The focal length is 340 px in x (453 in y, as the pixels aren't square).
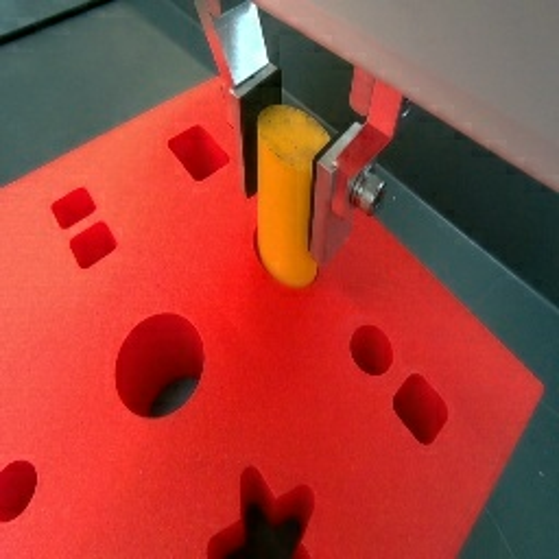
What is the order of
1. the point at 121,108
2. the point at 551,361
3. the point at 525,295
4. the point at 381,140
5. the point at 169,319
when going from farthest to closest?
the point at 121,108 → the point at 525,295 → the point at 551,361 → the point at 169,319 → the point at 381,140

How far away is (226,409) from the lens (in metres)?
0.131

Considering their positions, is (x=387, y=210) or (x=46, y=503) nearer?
(x=46, y=503)

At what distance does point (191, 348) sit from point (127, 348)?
0.030m

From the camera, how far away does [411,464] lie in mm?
125

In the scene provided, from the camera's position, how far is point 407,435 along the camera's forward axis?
129mm

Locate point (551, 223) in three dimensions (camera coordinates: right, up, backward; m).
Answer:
(0.172, 0.026, -0.208)

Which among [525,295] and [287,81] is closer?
[525,295]

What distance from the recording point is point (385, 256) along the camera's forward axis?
17.0 centimetres

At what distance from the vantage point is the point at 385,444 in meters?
0.128

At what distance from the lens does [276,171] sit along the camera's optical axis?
12.5cm

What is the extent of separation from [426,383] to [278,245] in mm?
75

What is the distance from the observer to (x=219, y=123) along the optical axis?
214 millimetres

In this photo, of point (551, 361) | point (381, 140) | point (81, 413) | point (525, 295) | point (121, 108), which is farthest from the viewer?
point (121, 108)

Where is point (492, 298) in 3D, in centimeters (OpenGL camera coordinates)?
(14.4, -0.9, -22.2)

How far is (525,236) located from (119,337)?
24.5cm

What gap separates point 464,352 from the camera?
146 mm

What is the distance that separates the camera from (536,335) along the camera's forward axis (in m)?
0.210

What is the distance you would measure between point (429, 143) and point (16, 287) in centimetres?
26.0

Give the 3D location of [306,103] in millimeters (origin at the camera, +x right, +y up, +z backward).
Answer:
(30, 118, -305)

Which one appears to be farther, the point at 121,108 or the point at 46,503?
the point at 121,108

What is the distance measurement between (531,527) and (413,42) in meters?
0.184

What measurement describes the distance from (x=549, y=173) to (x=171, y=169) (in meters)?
0.173
